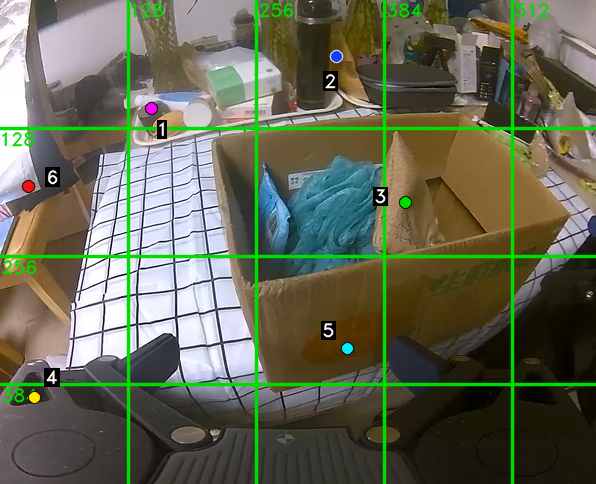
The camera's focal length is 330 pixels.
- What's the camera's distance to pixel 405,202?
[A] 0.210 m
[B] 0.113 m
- [A]
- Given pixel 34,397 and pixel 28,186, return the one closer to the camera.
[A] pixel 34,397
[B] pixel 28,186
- [A]
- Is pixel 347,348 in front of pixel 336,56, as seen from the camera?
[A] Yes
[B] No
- [A]
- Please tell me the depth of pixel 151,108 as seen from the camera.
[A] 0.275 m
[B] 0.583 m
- [B]
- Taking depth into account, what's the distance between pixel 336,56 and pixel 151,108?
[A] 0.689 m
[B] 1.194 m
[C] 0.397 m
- [C]
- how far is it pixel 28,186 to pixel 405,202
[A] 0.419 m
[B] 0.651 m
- [B]
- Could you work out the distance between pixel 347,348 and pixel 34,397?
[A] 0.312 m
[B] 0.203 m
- [B]
